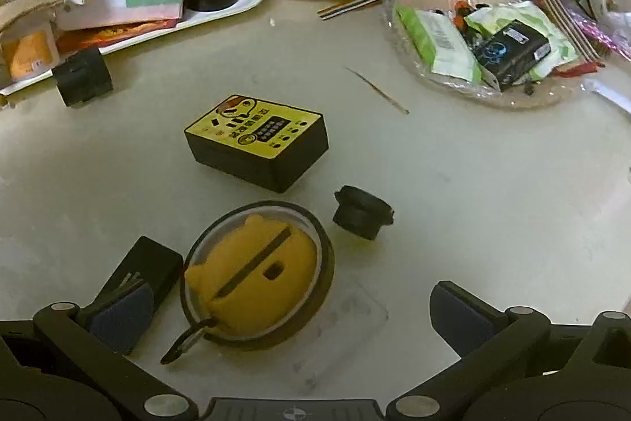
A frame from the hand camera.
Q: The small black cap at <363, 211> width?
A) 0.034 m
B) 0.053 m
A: A
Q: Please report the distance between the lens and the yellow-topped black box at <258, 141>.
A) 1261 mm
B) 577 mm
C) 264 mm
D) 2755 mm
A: C
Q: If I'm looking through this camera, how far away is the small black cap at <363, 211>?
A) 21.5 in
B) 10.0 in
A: B
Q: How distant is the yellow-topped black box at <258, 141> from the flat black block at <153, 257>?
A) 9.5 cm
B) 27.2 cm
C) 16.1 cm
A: A
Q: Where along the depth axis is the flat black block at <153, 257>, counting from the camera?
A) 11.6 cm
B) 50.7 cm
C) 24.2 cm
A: C
